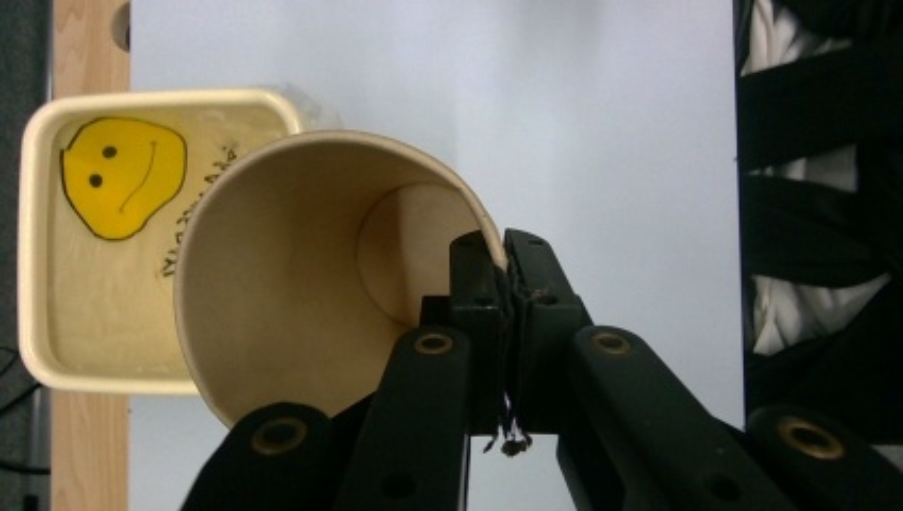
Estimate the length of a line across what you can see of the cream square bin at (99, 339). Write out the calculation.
Real span ≈ 15.6 cm
Edge pixels: (162, 92), (162, 392)
Apparent span = 392 − 92 = 300 px
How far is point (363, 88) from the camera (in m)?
0.381
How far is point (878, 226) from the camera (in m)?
0.299
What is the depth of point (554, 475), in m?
0.356
